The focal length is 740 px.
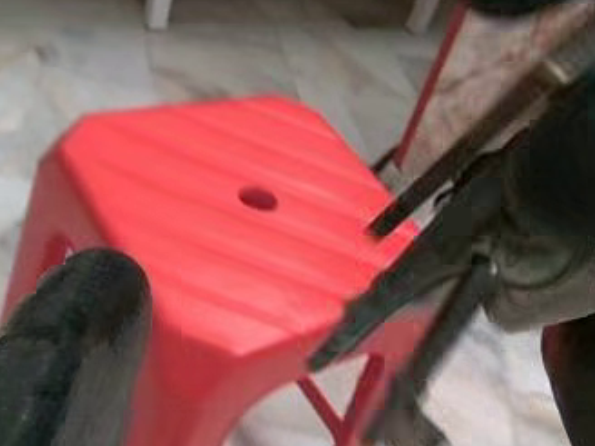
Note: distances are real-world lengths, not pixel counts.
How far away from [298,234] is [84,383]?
52.5cm

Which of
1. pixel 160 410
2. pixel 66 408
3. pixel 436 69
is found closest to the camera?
pixel 66 408

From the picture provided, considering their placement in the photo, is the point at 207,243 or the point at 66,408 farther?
the point at 207,243

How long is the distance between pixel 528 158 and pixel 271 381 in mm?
462

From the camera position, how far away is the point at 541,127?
0.249 ft

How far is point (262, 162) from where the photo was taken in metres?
0.65

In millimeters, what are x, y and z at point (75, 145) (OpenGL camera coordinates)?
(-176, 60, -594)

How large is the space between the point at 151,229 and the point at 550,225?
1.626 ft

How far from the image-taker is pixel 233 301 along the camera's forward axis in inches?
20.47

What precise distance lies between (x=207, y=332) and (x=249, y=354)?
1.24 inches

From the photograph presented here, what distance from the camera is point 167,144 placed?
629 mm

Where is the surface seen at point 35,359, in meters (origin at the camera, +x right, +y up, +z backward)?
(-0.025, -0.013, -0.069)

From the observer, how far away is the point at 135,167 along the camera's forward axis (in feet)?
1.96

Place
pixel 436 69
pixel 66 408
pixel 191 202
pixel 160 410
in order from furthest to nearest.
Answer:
pixel 436 69
pixel 191 202
pixel 160 410
pixel 66 408

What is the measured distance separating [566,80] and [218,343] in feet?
1.41

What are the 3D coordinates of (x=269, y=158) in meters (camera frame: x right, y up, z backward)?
(-0.024, 0.056, -0.659)

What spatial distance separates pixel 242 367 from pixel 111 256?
401mm

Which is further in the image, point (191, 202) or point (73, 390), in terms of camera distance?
point (191, 202)

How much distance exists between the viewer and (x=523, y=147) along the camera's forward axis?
0.250ft

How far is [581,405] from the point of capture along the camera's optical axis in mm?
84

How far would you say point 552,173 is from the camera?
0.238 feet

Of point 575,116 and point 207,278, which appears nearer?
point 575,116

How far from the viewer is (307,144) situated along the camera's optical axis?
2.280 feet
